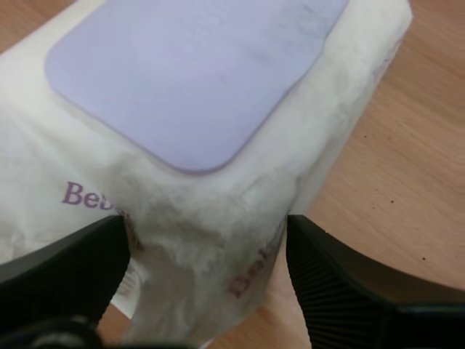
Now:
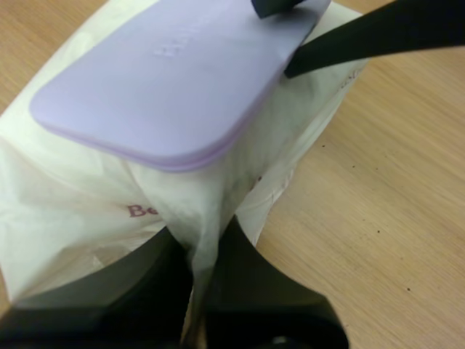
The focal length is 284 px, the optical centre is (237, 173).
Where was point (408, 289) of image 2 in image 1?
[423, 259]
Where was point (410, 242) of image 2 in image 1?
[426, 212]
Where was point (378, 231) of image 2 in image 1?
[391, 201]
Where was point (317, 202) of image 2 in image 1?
[327, 173]
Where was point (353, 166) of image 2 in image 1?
[365, 136]
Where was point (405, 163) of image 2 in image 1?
[420, 132]
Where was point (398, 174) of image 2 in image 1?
[413, 143]
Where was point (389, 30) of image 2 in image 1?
moved
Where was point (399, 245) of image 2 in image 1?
[414, 215]
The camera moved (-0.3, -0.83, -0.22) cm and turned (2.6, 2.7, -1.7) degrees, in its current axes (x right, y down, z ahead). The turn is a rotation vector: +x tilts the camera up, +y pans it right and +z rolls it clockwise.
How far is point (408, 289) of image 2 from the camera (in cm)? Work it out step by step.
In image 1: (423, 259)
Lens distortion: small
Corrected for the turn = (423, 259) rotated by (-2.6, -2.7, 1.7) degrees = (404, 276)
Parallax in y = 276 − 289 = -13 px
Pixels from centre = 276 − 173 = 103 px
Depth = (focal length × move down − pixels from centre × move ahead) / parallax = (284 × (-0.83) − 103 × (-0.22)) / (-13) = (-235.72 − (-22.66)) / (-13) = -213.06 / (-13) = 16.4 cm
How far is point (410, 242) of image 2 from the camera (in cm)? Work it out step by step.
In image 1: (426, 212)
Lens distortion: small
Corrected for the turn = (426, 212) rotated by (-2.6, -2.7, 1.7) degrees = (407, 229)
Parallax in y = 229 − 242 = -13 px
Pixels from centre = 229 − 173 = 56 px
Depth = (focal length × move down − pixels from centre × move ahead) / parallax = (284 × (-0.83) − 56 × (-0.22)) / (-13) = (-235.72 − (-12.32)) / (-13) = -223.4 / (-13) = 17.2 cm
